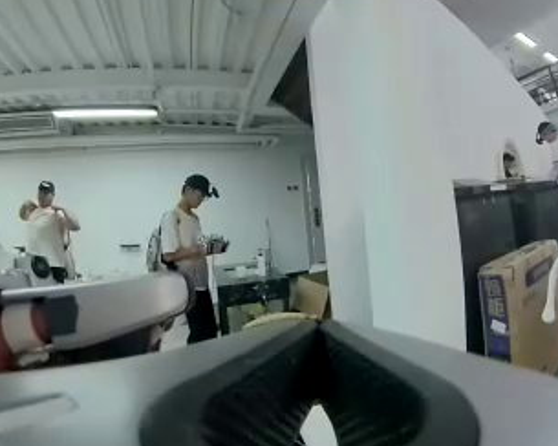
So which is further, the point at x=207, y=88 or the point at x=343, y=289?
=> The point at x=207, y=88
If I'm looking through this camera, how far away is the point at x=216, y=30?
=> 2.01 meters
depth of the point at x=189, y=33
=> 2.03 meters
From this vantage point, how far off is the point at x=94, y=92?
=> 2.76 meters
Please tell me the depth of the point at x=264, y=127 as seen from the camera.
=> 3.80 meters
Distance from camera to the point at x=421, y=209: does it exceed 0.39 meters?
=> Yes
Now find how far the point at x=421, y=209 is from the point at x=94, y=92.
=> 3.59 meters
